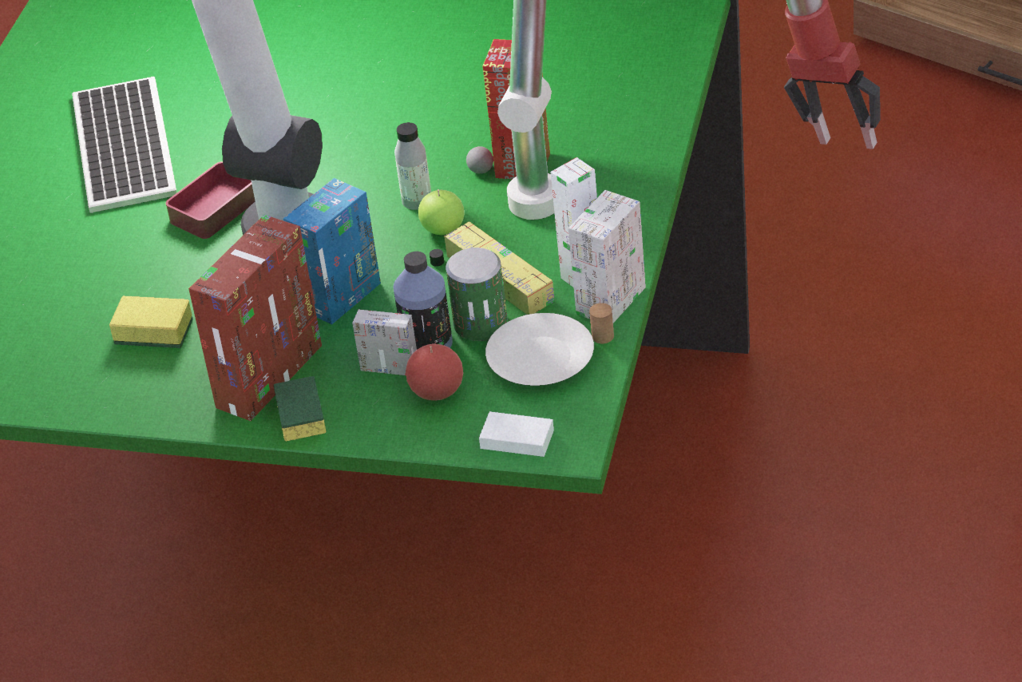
[request] Let me know the depth of the cap at (437, 257).
A) 0.92 m
B) 3.49 m
C) 2.23 m
D) 1.43 m
[reply] B) 3.49 m
[request] the depth at the sponge at (299, 408)?
A) 3.26 m
B) 0.58 m
C) 1.03 m
D) 1.83 m
[reply] A) 3.26 m
[request] How far is the sponge at (299, 408) to the spot at pixel (486, 423)?
A) 0.16 m
B) 0.61 m
C) 0.39 m
D) 0.25 m
[reply] D) 0.25 m
[request] depth of the box at (338, 247)
A) 5.67 m
B) 2.01 m
C) 3.37 m
[reply] C) 3.37 m
